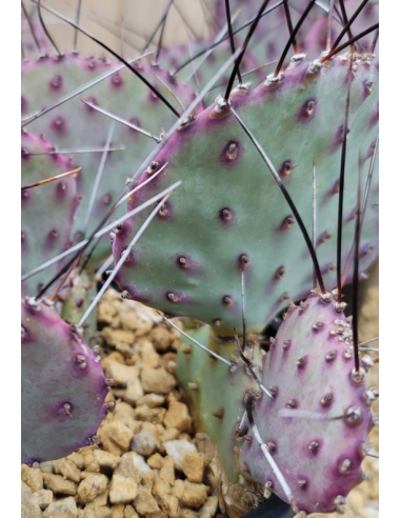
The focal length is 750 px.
lens-to-beige pebble at 133,466 distance ... 265 mm.
the beige pebble at 133,466 width (real) ... 11 mm.
estimated depth of the green cactus pad at 254,199 ... 242 mm.
